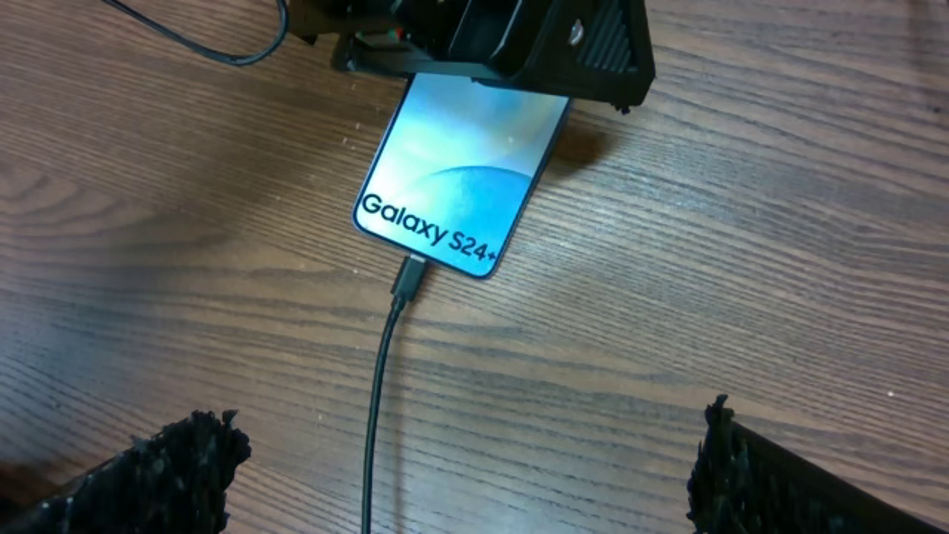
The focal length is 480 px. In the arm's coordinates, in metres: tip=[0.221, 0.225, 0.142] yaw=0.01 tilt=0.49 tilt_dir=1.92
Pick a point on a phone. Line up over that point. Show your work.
Phone: pixel (463, 155)
Where the gripper would land: (524, 342)
Gap right in the image ~ -0.029 m
Gap up in the image ~ 0.093 m
Image right, in the arm's axes = (cos(yaw), sin(yaw)) = (cos(0.01), sin(0.01)) = (1.000, 0.010)
Image up, in the arm's axes = (-sin(yaw), cos(yaw)) = (-0.010, 1.000)
Move = gap right * image right + gap up * image up = -0.029 * (1.000, 0.010) + 0.093 * (-0.010, 1.000) = (-0.030, 0.093) m
New position = tip + move = (0.221, 0.225) + (-0.030, 0.093) = (0.191, 0.318) m
Distance to move = sqrt((-0.030)**2 + 0.093**2) = 0.098 m
Lined up before moving (within 0.02 m)? 0.098 >= 0.02, so no
